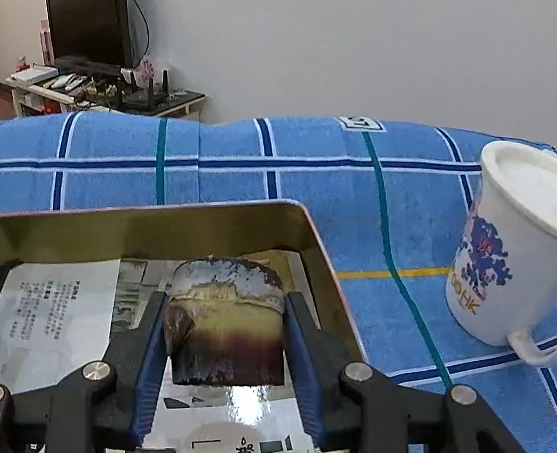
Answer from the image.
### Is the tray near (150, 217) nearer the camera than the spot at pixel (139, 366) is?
No

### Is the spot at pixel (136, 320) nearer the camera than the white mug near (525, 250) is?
No

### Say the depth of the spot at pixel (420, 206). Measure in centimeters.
I'd say 25.1 centimeters.

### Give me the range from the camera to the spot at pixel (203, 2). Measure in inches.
I'd estimate 47.9 inches.

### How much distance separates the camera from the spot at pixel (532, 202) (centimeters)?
It's about 14.3 centimeters away.

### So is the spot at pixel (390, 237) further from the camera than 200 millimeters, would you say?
Yes

